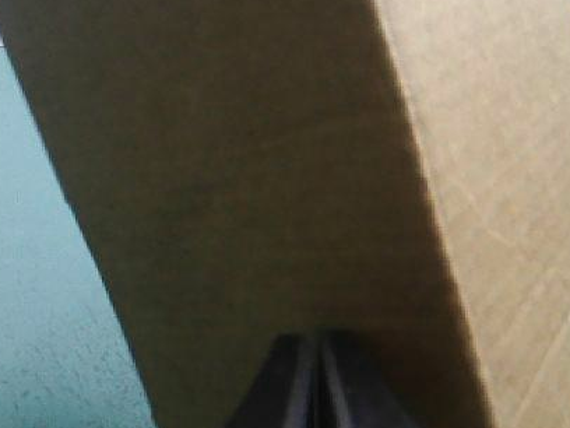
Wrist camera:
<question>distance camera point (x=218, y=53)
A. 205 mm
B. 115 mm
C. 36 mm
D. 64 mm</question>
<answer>B.</answer>
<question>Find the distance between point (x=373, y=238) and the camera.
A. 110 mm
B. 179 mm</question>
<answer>A.</answer>
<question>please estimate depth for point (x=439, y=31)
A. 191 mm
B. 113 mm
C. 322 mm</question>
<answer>B.</answer>
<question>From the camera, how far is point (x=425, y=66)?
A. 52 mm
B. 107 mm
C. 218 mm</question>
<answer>B.</answer>
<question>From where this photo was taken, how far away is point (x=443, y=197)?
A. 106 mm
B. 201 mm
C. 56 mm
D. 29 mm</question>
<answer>A.</answer>
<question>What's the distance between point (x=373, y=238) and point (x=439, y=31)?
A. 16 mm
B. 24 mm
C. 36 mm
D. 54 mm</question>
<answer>C.</answer>
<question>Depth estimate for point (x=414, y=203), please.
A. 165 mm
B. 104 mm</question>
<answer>B.</answer>
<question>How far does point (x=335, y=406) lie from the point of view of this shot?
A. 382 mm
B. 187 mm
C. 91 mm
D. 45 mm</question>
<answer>C.</answer>
